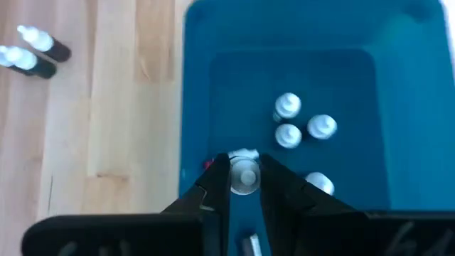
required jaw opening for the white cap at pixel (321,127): 21 millimeters
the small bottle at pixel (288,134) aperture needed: 21 millimeters
